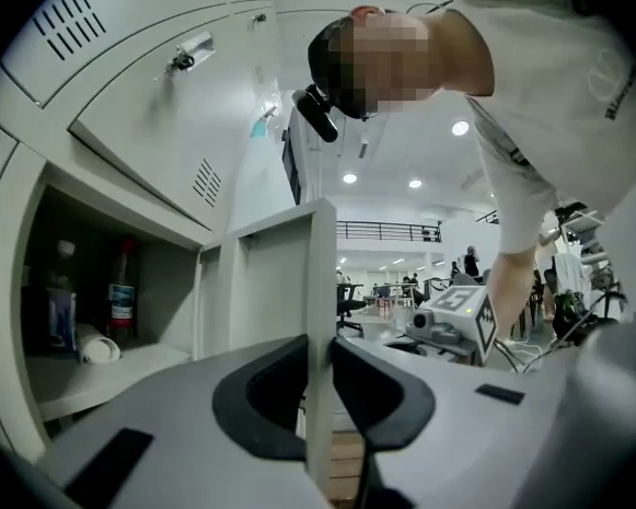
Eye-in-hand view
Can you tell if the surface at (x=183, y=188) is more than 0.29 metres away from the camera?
nope
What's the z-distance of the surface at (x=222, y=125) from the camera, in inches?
approx. 10.0 inches
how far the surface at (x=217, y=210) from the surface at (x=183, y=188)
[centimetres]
approx. 9.4 centimetres
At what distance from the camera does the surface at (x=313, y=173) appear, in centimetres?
approx. 574.5 centimetres
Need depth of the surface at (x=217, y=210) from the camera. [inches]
approx. 11.2 inches
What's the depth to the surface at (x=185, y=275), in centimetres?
approx. 25.4 centimetres
